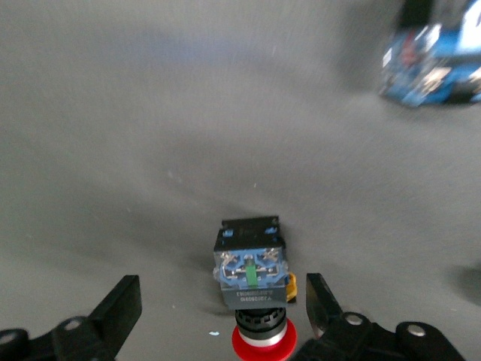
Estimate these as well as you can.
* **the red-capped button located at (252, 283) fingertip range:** 3.5 centimeters
